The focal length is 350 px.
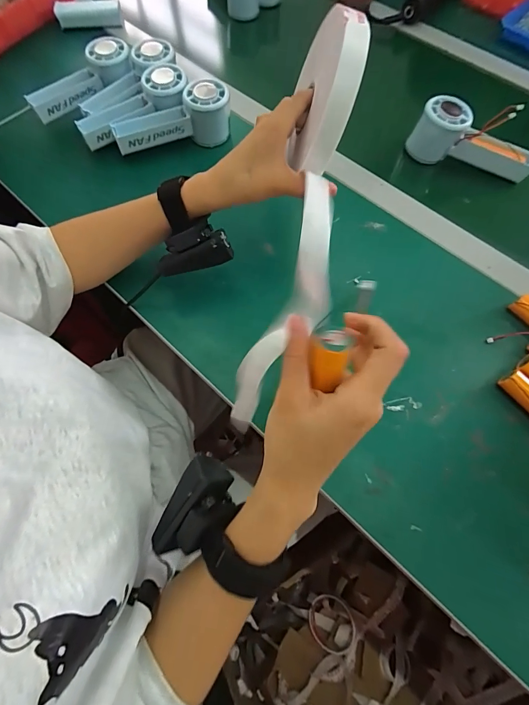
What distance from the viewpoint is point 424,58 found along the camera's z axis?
22.45 inches

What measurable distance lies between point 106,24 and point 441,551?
32.70 inches

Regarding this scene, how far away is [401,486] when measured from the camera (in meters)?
0.328

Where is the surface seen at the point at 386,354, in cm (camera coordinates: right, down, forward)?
(6.7, -0.1, 19.9)

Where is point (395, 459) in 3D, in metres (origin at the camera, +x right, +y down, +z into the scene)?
(0.116, 0.093, 0.334)

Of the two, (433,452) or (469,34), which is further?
(469,34)

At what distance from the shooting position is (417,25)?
1.799 feet

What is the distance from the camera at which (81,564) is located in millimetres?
207

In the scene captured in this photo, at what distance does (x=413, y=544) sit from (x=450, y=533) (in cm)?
3.3

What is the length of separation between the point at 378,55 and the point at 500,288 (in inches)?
20.16

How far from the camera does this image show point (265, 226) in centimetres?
40.3

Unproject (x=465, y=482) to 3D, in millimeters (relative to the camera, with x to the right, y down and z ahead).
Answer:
(175, 110, 330)

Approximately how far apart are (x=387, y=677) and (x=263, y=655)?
222 millimetres

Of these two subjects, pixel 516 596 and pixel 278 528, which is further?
pixel 516 596

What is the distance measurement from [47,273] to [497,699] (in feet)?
3.070

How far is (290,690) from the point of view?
0.693 metres

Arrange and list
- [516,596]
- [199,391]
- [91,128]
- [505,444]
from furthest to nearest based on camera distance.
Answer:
[199,391] > [91,128] > [505,444] > [516,596]

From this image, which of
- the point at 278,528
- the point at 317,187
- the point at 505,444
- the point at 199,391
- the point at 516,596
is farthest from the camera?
the point at 199,391

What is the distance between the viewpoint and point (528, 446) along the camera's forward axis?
1.129ft

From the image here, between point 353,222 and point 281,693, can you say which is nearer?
point 353,222

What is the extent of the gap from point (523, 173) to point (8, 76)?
28.95 inches

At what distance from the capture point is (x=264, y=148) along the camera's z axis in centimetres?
27.3

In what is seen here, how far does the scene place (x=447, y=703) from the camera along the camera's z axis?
0.678m
